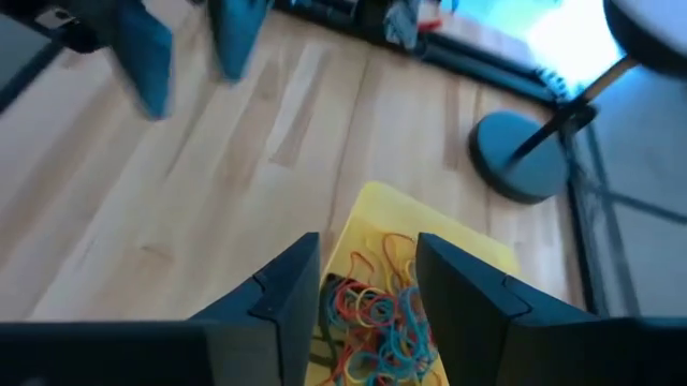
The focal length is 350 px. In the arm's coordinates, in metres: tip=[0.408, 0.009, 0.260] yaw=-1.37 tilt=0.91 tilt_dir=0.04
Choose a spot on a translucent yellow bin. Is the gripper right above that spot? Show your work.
Translucent yellow bin: pixel (388, 212)
Going straight down, the gripper lands at: (295, 348)
Gap right in the picture ≈ 0.094 m
Gap up in the picture ≈ 0.143 m
Picture right, in the arm's axes = (cos(yaw), sin(yaw)) = (cos(-1.37), sin(-1.37)) = (0.199, -0.980)
Picture up, in the arm's axes = (-sin(yaw), cos(yaw)) = (0.980, 0.199)
Move = gap right * picture right + gap up * picture up = 0.094 * (0.199, -0.980) + 0.143 * (0.980, 0.199) = (0.159, -0.064) m
Target = tip + move = (0.408, 0.009) + (0.159, -0.064) = (0.567, -0.055) m
Distance to move = sqrt(0.159^2 + (-0.064)^2) = 0.171 m
Lined up (within 0.02 m)? 0.171 >= 0.02, so no
